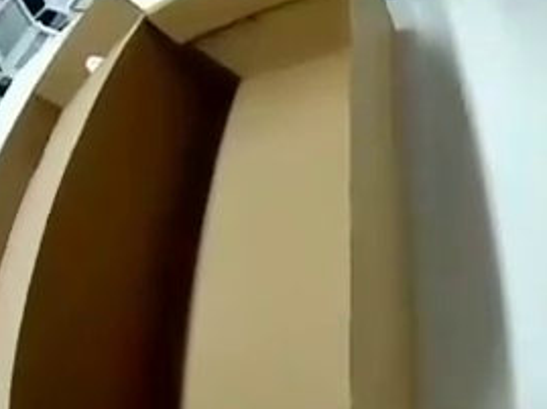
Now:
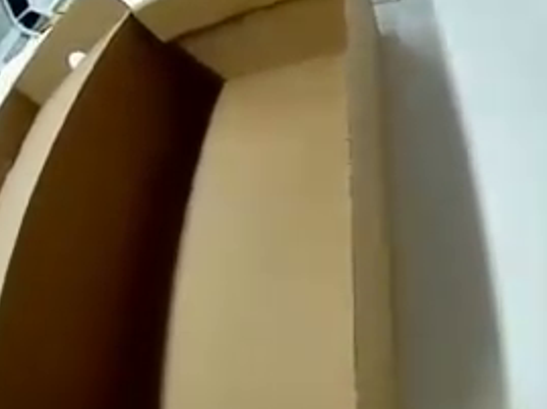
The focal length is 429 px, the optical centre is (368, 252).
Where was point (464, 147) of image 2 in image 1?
[479, 143]
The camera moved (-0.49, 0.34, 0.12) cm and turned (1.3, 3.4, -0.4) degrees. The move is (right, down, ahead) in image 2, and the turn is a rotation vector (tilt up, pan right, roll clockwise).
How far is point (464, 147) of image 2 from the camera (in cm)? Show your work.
In image 1: (479, 143)
Lens distortion: too large to triangulate
Depth ≈ 21.4 cm
